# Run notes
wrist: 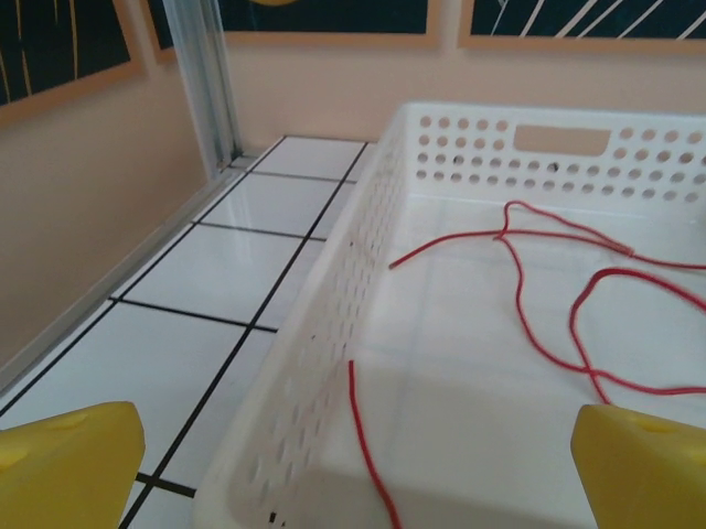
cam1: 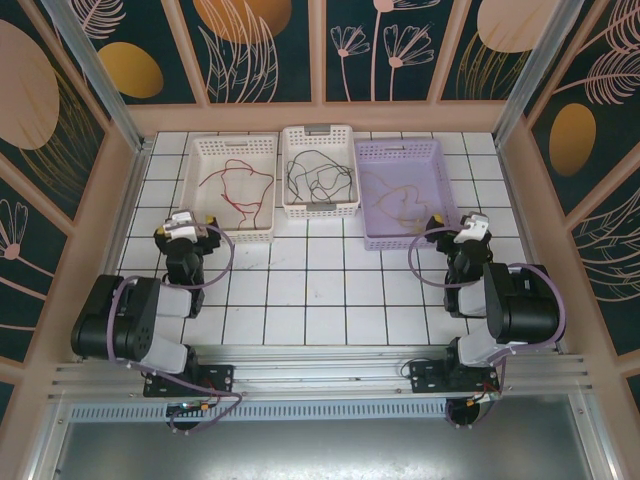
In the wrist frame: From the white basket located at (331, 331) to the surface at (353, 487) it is 6.8 centimetres.
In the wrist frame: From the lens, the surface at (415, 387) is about 22.7 centimetres away.
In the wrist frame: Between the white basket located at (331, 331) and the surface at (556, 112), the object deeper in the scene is the surface at (556, 112).
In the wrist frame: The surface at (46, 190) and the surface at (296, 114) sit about 27.0 centimetres from each other.
